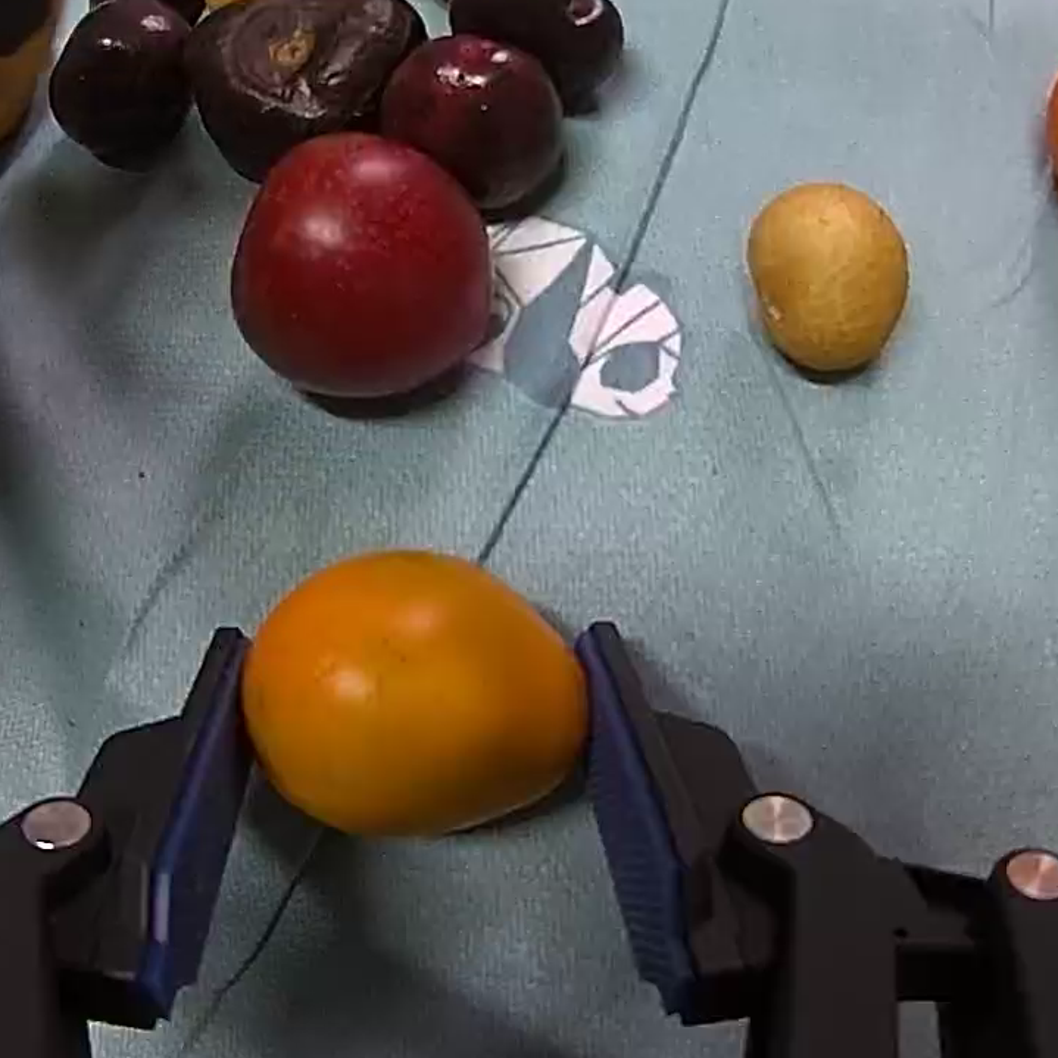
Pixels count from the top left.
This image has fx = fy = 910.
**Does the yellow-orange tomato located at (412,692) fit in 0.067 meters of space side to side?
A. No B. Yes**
B

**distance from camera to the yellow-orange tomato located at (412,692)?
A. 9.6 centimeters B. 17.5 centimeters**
A

